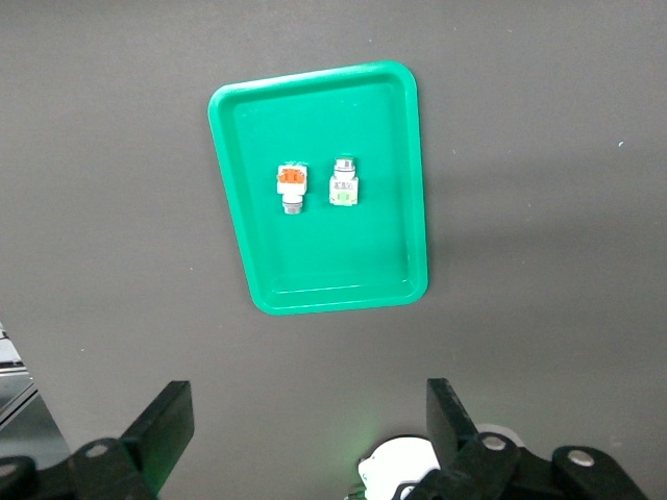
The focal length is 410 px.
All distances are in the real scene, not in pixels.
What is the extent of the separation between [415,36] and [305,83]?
0.477ft

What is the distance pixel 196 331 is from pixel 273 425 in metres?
0.230

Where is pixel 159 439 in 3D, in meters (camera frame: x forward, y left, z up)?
(0.123, 0.054, -0.057)

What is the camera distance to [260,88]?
506mm

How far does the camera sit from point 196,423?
755 mm

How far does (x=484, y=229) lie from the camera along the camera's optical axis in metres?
0.576

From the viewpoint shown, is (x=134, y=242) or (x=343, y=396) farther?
(x=343, y=396)

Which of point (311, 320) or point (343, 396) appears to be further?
point (343, 396)

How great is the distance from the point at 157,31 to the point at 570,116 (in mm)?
536

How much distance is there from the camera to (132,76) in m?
0.530

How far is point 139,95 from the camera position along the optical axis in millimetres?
539

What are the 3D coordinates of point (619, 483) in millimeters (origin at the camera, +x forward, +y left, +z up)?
(89, -63, -51)

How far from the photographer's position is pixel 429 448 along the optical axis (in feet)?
2.359

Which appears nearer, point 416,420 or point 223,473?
point 416,420

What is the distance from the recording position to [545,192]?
0.550 metres

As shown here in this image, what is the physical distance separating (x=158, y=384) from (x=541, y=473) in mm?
751

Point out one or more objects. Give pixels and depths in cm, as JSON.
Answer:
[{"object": "green tray", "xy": [314, 261], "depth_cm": 61.4}]

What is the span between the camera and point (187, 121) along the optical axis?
21.56 inches
